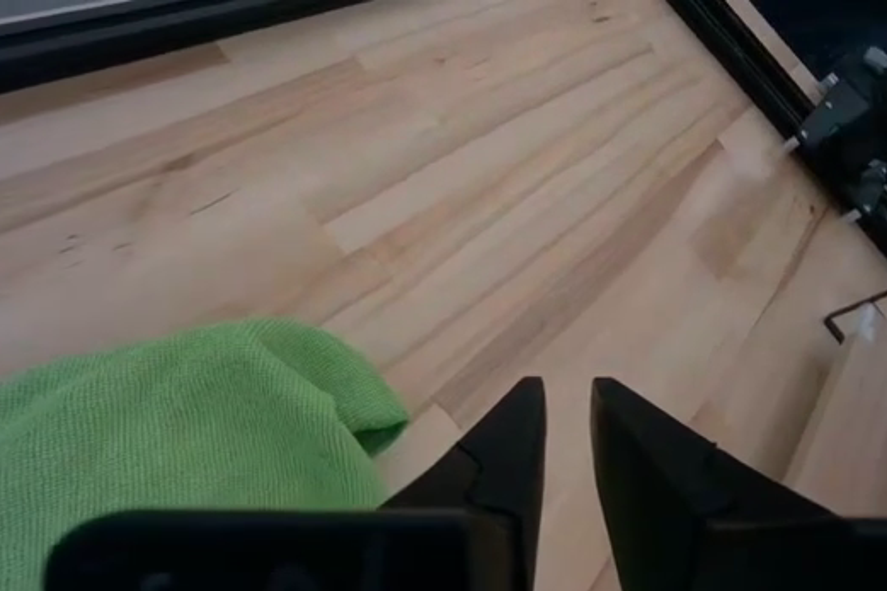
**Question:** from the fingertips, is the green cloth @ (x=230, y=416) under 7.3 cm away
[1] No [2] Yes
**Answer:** 1

